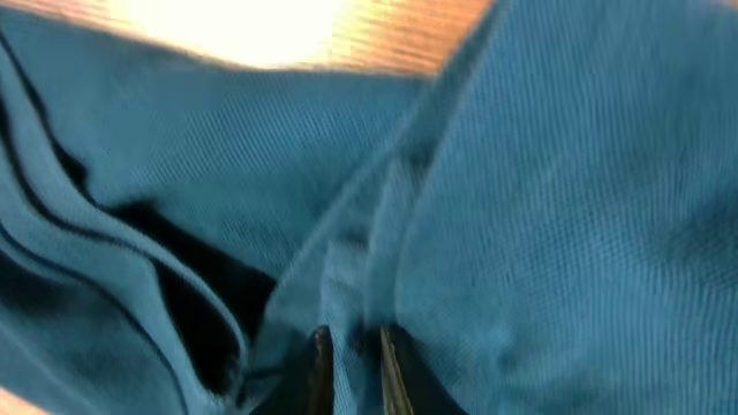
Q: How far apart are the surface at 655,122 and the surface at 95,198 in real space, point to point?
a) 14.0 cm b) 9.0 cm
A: a
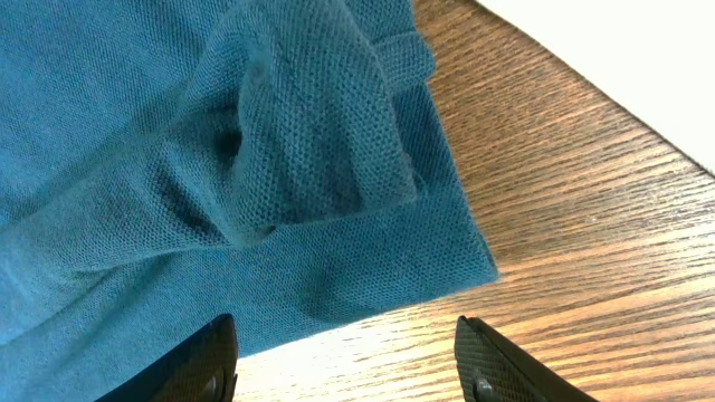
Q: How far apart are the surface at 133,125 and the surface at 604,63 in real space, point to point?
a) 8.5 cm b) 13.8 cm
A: b
